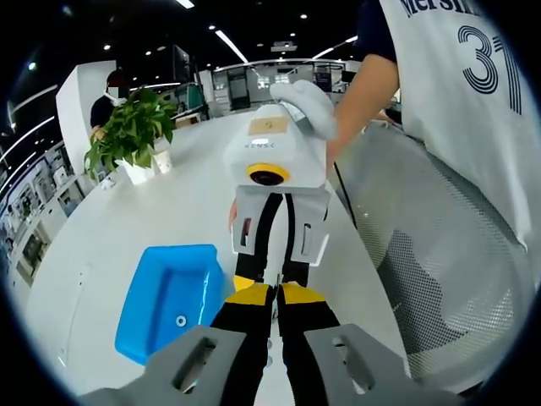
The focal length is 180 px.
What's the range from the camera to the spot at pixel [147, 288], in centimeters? 18.5
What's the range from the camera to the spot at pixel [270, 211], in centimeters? 16.2
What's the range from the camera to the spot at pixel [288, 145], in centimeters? 9.9
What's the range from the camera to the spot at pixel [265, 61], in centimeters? 426.9
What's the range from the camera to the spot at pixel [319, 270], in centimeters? 22.6
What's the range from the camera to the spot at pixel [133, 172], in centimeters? 50.6
